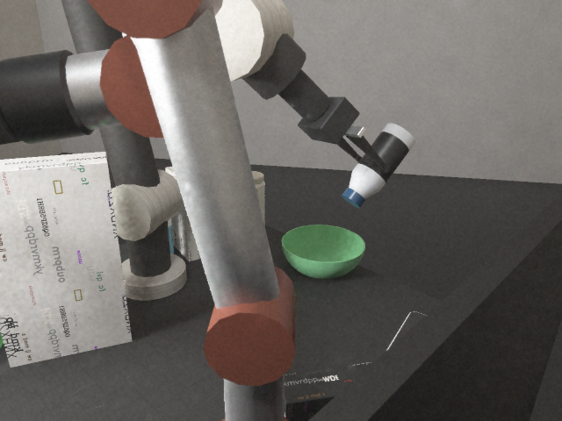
### Which one's nearer, the bowl at (323, 250) or the bottle at (371, 172)? Tell me briefly.
The bottle is closer to the camera.

### In this picture, how far from the camera is the box at (59, 259)? Report lengths in meters. Tell me briefly.
0.600 m, roughly.

### Figure out whether pixel (319, 305) or pixel (249, 237) is nearer the camera. Tell me briefly.
It's pixel (249, 237).

